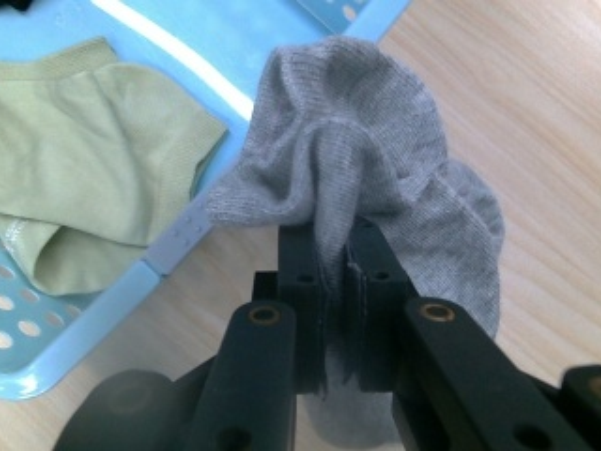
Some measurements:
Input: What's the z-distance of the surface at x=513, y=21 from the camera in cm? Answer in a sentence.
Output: The z-distance from the camera to the surface at x=513, y=21 is 22.2 cm.
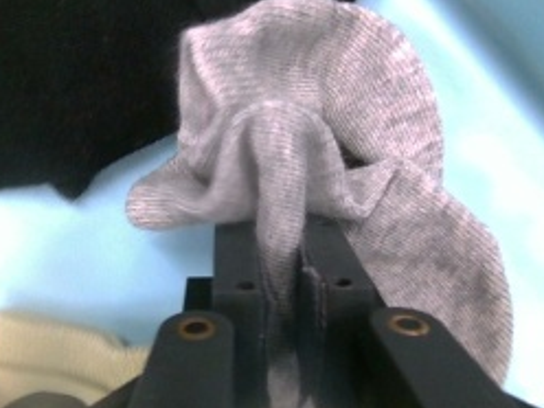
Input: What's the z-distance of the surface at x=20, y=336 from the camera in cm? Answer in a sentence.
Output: The z-distance from the camera to the surface at x=20, y=336 is 10.8 cm.
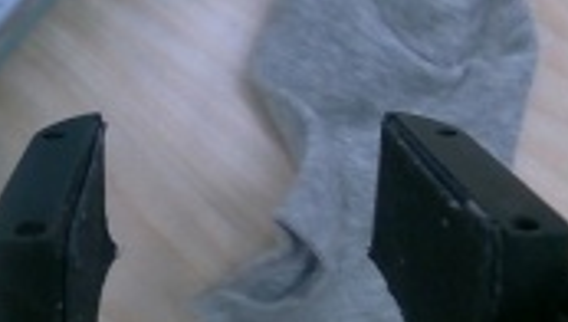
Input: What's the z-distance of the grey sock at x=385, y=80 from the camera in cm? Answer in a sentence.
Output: The z-distance from the camera to the grey sock at x=385, y=80 is 21.1 cm.
